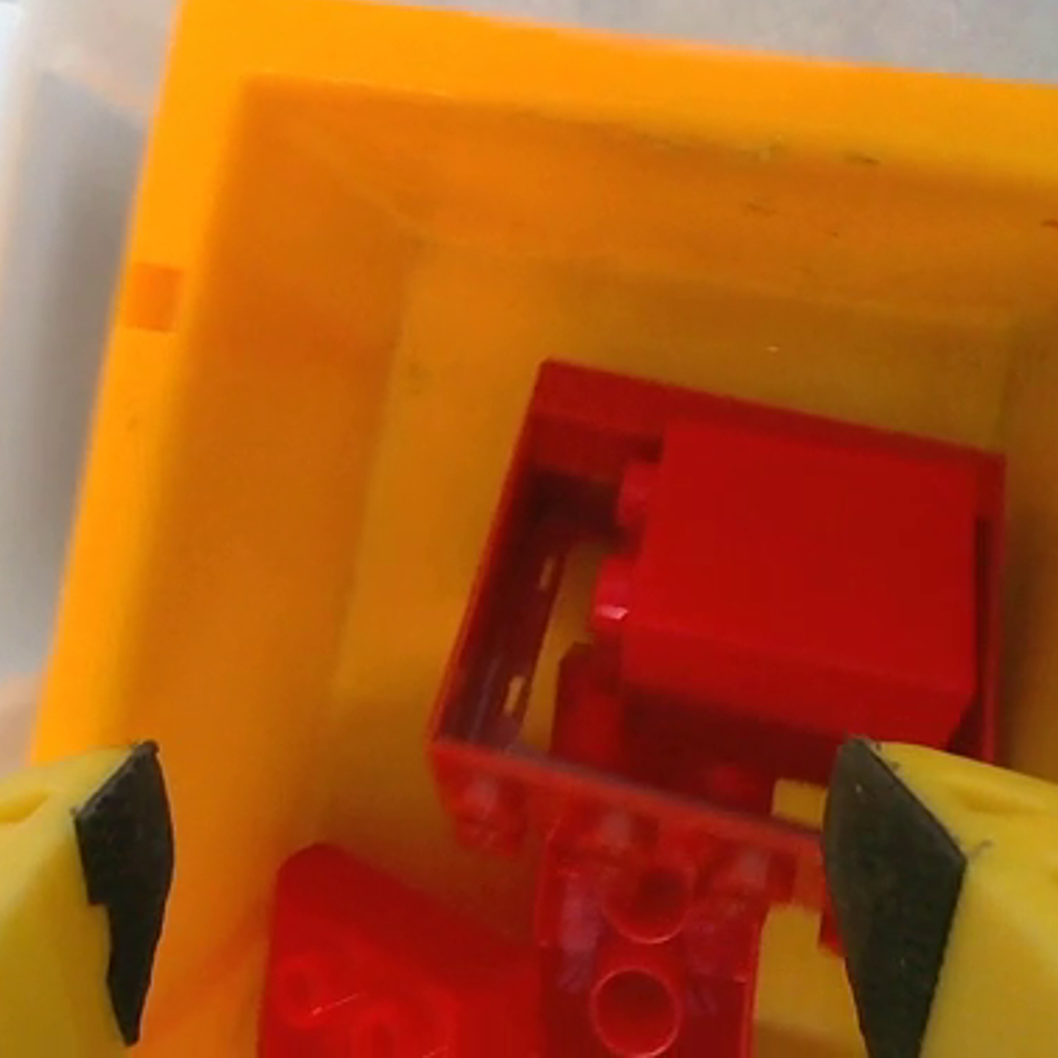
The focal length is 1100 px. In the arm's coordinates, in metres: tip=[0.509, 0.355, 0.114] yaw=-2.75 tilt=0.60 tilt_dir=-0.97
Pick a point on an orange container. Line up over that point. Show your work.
Orange container: at (715, 135)
Going straight down, the gripper lands at: (545, 713)
Offset right in the image ≈ 0.022 m
Offset up in the image ≈ 0.061 m
Image right, in the arm's axes = (cos(yaw), sin(yaw)) = (cos(-2.75), sin(-2.75)) = (-0.924, -0.382)
Image up, in the arm's axes = (-sin(yaw), cos(yaw)) = (0.382, -0.924)
Move = offset right · image right + offset up · image up = 0.022 · (-0.924, -0.382) + 0.061 · (0.382, -0.924) = (0.003, -0.065) m
New position = tip + move = (0.509, 0.355) + (0.003, -0.065) = (0.512, 0.290) m
Distance to move = √(0.003² + (-0.065)²) = 0.065 m
Lined up before moving (within 0.02 m)? 0.065 ≥ 0.02, so no
